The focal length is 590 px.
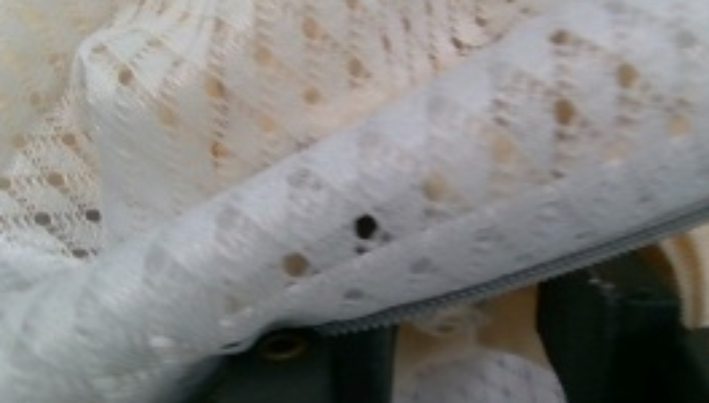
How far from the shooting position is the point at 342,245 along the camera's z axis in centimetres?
6.8

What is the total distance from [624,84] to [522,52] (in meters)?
0.012

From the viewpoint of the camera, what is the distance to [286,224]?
0.068 metres

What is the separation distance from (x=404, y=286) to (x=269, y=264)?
1.6 cm

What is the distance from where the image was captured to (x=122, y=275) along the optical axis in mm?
74

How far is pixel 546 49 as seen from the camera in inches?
2.51

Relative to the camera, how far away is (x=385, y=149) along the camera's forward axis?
66 millimetres

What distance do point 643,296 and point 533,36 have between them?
3.5cm

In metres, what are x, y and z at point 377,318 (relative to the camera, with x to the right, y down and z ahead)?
(0.003, 0.015, 0.076)

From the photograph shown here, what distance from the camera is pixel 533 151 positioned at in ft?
0.203

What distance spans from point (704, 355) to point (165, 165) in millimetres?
82

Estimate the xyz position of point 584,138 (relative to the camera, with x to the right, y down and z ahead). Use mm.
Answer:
(25, -7, 61)

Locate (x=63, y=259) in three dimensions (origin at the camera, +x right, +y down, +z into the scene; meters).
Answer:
(-0.047, 0.010, 0.098)

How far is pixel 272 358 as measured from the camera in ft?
0.233

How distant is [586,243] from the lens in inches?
2.62

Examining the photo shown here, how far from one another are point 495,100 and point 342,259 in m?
0.025

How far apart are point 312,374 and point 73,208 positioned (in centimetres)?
5.7

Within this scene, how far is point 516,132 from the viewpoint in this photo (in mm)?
62
